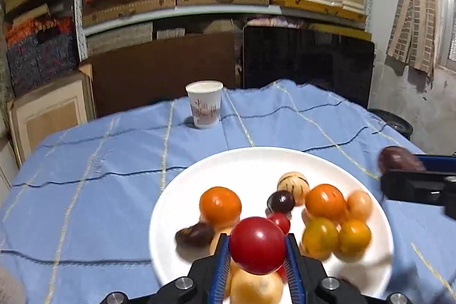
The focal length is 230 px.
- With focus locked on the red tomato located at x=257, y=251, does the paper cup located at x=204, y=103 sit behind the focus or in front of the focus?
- Behind the focus
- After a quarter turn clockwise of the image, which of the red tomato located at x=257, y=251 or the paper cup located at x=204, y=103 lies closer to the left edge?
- The red tomato
